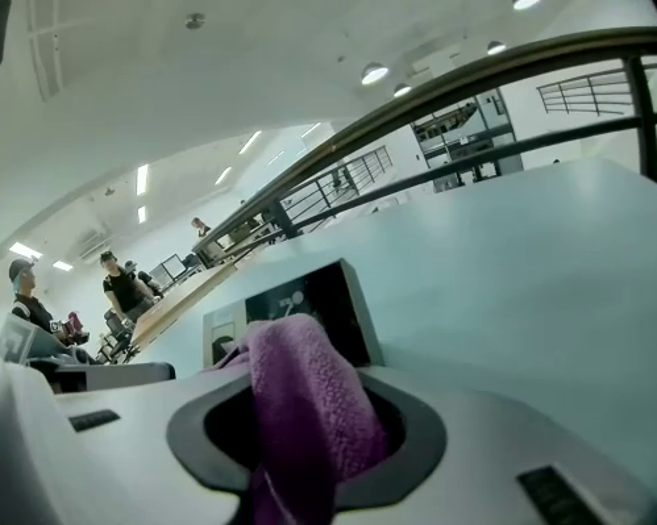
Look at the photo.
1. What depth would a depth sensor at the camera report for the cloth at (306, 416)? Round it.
~6 centimetres
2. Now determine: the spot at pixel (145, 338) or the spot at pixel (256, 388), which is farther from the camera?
The spot at pixel (145, 338)
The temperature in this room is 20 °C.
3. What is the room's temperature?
The room's temperature is 20 °C.
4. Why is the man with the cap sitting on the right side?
He's on the left side.
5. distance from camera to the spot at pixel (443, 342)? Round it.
~15 centimetres
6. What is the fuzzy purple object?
It is a cloth, which looks like a towel.
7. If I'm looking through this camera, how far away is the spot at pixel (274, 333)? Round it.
~8 centimetres
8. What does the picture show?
A purple cloth hangs over a dark-rimmed opening in a pale surface, with railings, ceiling lights and a few people in a bright indoor space behind it.
